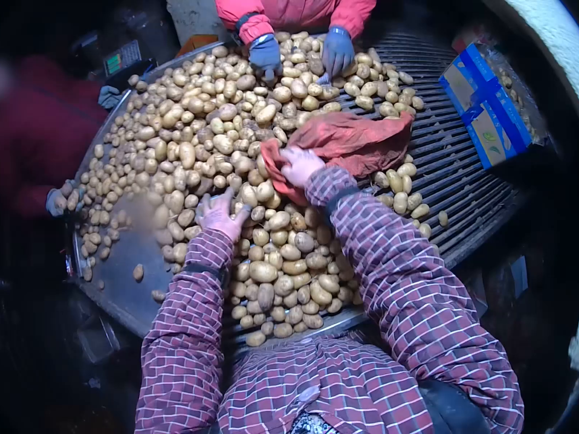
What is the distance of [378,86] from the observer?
587mm

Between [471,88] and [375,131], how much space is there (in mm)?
535

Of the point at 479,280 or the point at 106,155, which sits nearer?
the point at 106,155

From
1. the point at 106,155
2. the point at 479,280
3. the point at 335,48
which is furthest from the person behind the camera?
the point at 479,280

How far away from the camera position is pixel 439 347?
147mm

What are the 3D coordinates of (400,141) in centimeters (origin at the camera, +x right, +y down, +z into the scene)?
(30.4, -20.7, 52.9)

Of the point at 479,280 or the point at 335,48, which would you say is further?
the point at 479,280

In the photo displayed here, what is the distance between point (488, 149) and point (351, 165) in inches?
23.38

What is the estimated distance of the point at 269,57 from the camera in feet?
1.582

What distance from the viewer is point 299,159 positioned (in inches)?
17.61

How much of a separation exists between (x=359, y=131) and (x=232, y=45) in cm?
59.3

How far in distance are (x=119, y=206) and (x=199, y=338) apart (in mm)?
532

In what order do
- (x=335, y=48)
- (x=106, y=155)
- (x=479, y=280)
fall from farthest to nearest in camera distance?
(x=479, y=280)
(x=106, y=155)
(x=335, y=48)

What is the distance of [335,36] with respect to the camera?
0.461 meters

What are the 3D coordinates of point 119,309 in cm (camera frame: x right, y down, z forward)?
(-53.3, 29.2, 49.8)

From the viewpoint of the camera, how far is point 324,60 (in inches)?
20.96

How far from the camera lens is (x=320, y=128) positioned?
493 millimetres

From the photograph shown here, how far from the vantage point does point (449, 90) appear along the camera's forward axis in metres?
0.628

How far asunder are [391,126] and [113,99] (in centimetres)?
112.6

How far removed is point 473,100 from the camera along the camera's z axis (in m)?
0.518

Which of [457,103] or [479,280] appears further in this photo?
[479,280]

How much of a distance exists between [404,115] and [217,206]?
0.523 meters

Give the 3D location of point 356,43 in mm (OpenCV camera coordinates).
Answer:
(238, -625, 591)
